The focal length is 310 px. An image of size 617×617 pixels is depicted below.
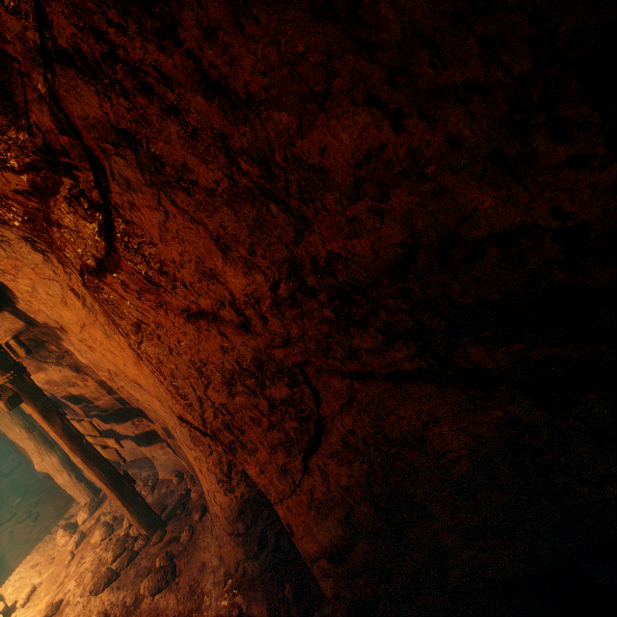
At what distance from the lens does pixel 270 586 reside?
3086 millimetres

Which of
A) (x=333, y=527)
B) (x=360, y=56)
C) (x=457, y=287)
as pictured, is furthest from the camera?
(x=333, y=527)

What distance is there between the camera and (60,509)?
21.5 ft

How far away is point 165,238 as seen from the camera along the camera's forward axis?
5.37ft

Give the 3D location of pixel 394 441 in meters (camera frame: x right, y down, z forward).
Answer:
(0.54, 0.83, 1.93)

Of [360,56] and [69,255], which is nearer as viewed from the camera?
[360,56]

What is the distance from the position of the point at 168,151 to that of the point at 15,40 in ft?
2.84

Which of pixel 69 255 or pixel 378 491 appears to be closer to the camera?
pixel 378 491

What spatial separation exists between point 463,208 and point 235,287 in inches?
44.7

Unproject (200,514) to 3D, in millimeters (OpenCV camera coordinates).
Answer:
(-1522, 2888, 4328)

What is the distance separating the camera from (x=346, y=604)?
2184 millimetres

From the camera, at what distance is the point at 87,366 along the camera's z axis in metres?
4.21

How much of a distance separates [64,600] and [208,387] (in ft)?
15.0

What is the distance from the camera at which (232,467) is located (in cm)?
302

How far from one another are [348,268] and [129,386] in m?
3.39

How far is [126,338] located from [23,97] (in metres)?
1.63

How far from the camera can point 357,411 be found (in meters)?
1.95

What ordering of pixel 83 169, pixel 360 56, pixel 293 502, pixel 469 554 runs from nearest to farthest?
pixel 360 56 < pixel 83 169 < pixel 469 554 < pixel 293 502

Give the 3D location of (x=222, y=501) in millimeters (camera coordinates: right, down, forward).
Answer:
(-881, 1973, 3148)

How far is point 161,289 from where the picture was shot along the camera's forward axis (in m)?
1.92

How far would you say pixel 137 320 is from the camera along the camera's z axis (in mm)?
2258

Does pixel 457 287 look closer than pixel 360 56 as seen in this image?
No

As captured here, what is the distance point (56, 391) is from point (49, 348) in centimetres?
129
